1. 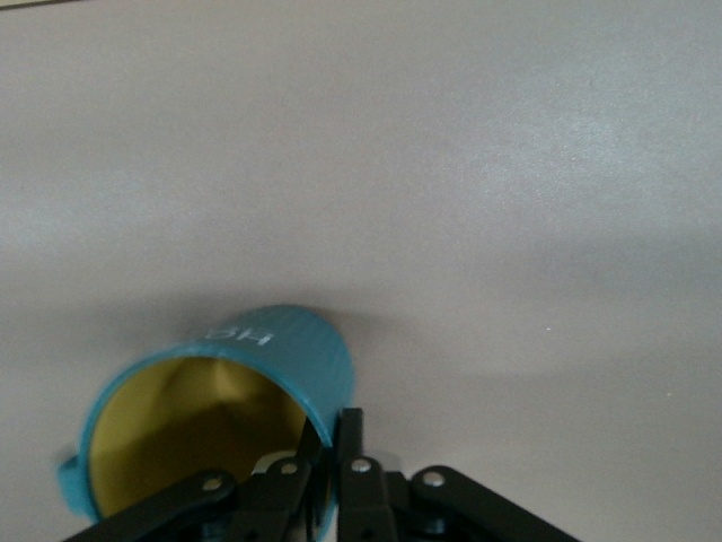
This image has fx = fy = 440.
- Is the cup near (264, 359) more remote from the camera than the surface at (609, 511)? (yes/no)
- No
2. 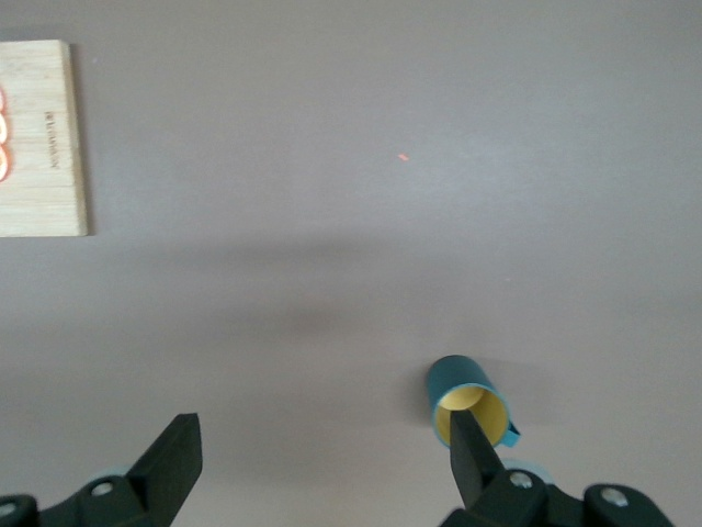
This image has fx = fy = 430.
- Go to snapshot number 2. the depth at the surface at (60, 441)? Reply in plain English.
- From where the picture was taken, the surface at (60, 441) is about 23.6 inches away.
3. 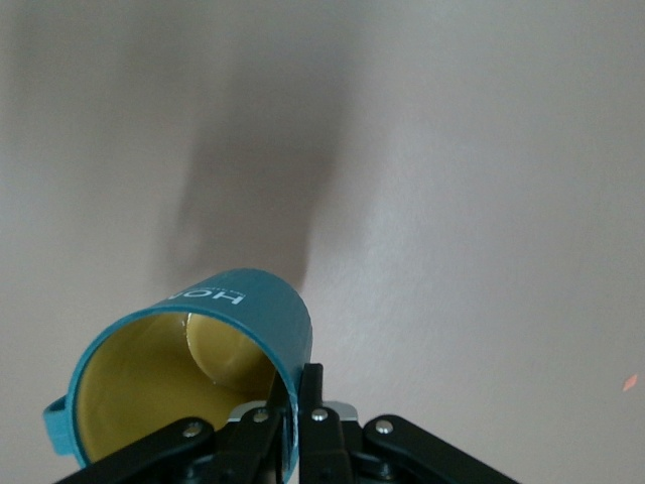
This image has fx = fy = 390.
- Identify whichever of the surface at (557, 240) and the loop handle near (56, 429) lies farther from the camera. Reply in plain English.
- Checking the surface at (557, 240) against the loop handle near (56, 429), the farther from the camera turns out to be the surface at (557, 240).
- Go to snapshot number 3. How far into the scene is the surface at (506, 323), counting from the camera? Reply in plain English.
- In camera coordinates, the surface at (506, 323) has a depth of 11.8 inches.
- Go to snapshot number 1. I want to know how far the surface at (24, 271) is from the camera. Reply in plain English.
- In camera coordinates, the surface at (24, 271) has a depth of 9.1 inches.
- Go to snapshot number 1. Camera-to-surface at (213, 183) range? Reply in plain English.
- Judging by eye, the surface at (213, 183) is 8.7 inches from the camera.
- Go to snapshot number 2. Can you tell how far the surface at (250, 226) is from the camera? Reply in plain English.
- From where the picture was taken, the surface at (250, 226) is about 21.1 inches away.
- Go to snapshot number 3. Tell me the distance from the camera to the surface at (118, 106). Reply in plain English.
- From the lens, the surface at (118, 106) is about 11.0 inches away.
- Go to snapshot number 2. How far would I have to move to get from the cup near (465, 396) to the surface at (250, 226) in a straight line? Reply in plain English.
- The estimated distance from the surface at (250, 226) to the cup near (465, 396) is 13.6 inches.
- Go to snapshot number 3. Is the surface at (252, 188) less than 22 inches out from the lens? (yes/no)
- Yes
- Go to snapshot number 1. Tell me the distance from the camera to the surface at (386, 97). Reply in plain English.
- The camera is separated from the surface at (386, 97) by 8.4 inches.
